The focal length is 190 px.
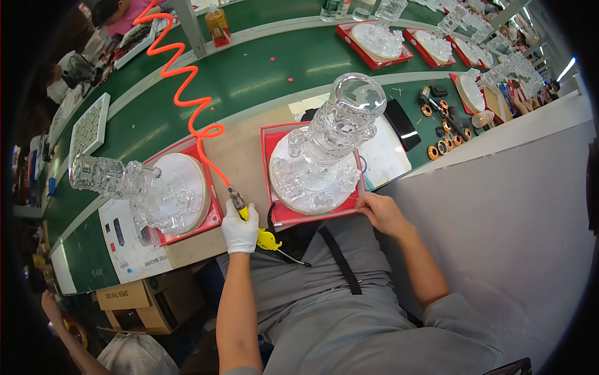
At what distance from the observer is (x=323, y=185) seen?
0.44 metres

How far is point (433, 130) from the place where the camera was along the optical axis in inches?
22.05

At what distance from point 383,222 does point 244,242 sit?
0.30 meters

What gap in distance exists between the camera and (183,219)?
0.40m

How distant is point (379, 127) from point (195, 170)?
519mm

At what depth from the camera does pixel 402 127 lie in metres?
0.53

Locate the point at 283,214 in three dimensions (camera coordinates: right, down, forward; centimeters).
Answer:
(-5.8, 7.1, 47.2)

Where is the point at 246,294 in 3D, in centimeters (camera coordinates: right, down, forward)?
(-11.7, 21.0, 32.0)

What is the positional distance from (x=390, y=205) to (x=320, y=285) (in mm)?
243

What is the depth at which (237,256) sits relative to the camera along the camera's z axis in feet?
1.29

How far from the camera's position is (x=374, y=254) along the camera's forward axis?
464 millimetres

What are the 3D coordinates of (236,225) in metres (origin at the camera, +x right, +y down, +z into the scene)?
(-0.156, 0.086, 0.401)

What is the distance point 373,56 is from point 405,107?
8.48 inches

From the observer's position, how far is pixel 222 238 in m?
0.45

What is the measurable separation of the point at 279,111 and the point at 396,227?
412mm

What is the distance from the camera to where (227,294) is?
307 millimetres

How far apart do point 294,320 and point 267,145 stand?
1.340 ft

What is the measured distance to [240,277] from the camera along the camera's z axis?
0.34 m
